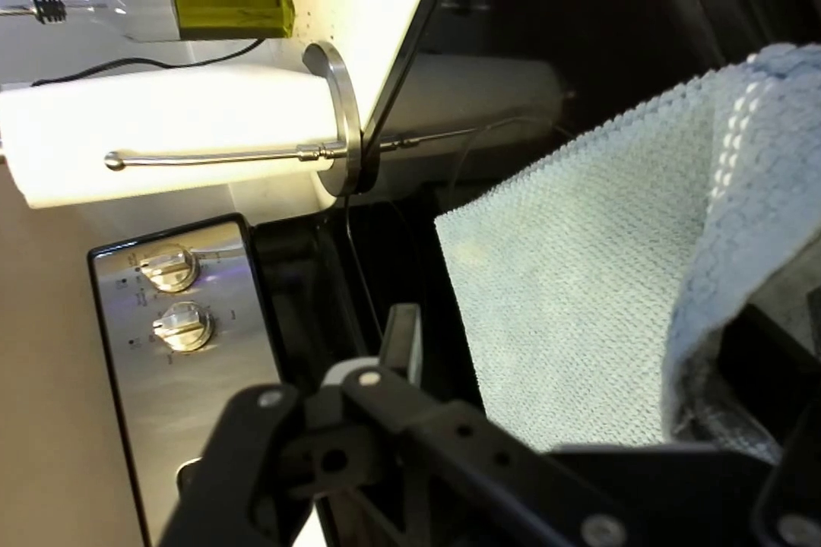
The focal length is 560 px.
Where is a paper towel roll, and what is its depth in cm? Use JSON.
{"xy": [235, 107], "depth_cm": 54.2}
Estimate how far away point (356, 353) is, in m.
0.680
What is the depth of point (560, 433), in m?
0.345
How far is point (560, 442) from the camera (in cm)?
34.8
